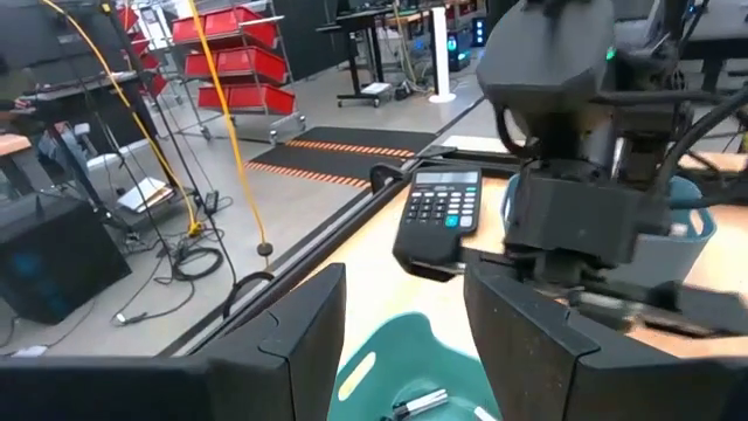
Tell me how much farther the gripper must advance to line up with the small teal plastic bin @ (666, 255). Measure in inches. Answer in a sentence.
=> Counting only the direction the gripper points, the small teal plastic bin @ (666, 255) is ahead of the jaw tips by 9.4 in.
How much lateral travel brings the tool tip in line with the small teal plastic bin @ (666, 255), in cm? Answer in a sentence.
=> The lateral move that lines the hand up with the small teal plastic bin @ (666, 255) is 27.5 cm to the right.
